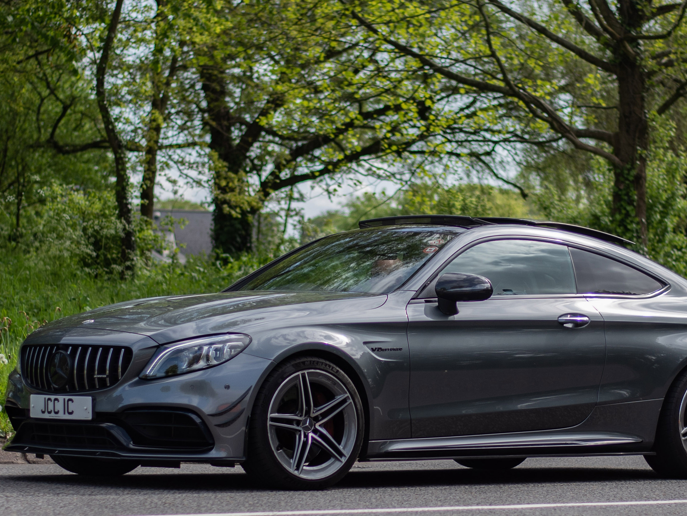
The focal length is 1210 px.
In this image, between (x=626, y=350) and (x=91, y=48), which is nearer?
(x=626, y=350)

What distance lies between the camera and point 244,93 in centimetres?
2531

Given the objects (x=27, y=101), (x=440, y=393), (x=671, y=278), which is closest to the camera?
(x=440, y=393)

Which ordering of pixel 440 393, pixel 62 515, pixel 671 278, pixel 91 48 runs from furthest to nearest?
pixel 91 48, pixel 671 278, pixel 440 393, pixel 62 515

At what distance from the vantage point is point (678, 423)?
8.03 m

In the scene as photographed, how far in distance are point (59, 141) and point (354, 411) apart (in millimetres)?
34625

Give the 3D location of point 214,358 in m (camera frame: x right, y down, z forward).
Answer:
(-0.67, 0.52, 6.37)

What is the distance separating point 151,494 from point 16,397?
1.02 meters

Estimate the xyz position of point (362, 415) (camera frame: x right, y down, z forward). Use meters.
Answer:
(0.11, 0.88, 6.74)

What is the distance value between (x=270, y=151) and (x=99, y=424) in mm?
22019

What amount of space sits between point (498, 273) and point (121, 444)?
8.74ft

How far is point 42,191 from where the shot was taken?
32600mm

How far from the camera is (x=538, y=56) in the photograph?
19.6 metres

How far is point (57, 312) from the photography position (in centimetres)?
1372

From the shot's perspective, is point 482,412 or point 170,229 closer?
point 482,412

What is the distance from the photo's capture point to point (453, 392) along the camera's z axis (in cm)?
717

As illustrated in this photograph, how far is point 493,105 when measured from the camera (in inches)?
990

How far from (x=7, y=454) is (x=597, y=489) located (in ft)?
13.7

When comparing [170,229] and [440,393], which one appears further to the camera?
[170,229]

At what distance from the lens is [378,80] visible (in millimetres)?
20046

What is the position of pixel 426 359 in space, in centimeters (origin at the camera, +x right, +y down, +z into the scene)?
(48, 59, 705)

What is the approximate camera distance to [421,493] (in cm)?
709

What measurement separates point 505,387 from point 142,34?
53.4ft
